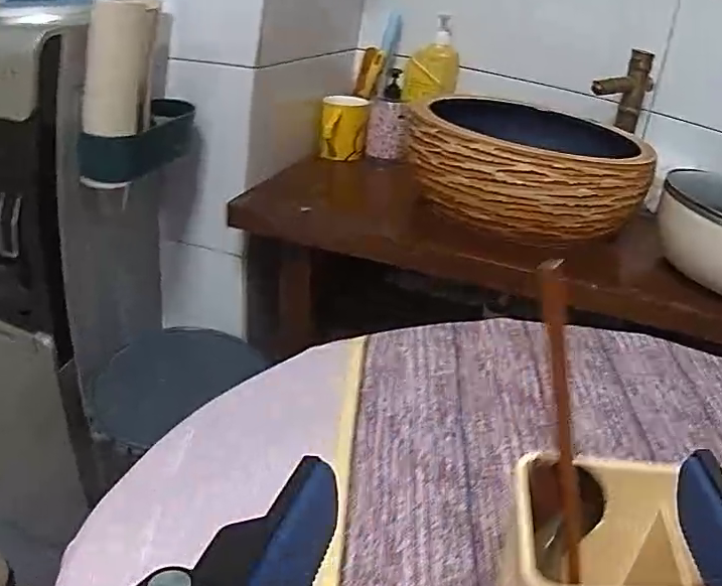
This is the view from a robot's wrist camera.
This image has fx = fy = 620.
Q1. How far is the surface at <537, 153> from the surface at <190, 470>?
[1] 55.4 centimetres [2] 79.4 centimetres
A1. [1] 55.4 centimetres

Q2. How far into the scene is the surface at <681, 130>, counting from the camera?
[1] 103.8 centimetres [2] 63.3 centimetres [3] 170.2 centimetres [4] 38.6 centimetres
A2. [1] 103.8 centimetres

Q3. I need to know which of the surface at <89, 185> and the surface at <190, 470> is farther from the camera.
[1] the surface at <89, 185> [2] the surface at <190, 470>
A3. [1] the surface at <89, 185>

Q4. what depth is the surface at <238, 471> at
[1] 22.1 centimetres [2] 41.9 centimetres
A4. [2] 41.9 centimetres

